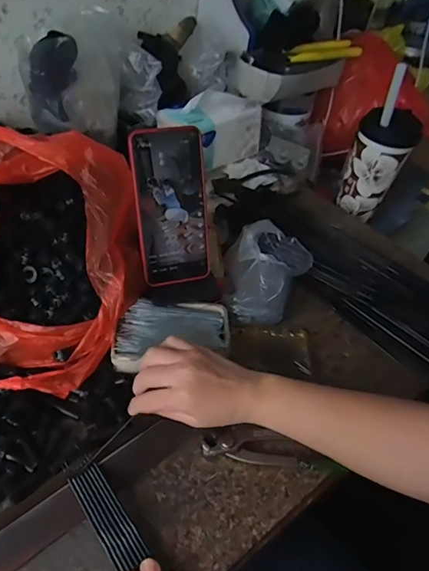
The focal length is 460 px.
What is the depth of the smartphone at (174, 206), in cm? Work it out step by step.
Edges: (163, 128), (182, 282)
Actual size across the view ≈ 16.7 cm
Size in pixels = √((182 - 163)² + (282 - 128)²) = 155 px
Depth = focal length · actual size / size in pixels = 460 · 16.7 / 155 = 49.6 cm
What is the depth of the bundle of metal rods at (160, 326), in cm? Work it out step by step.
Edges: (111, 349), (229, 322)
Actual size across the view ≈ 13.4 cm
Size in pixels = √((229 - 111)² + (349 - 322)²) = 121 px
Depth = focal length · actual size / size in pixels = 460 · 13.4 / 121 = 50.9 cm
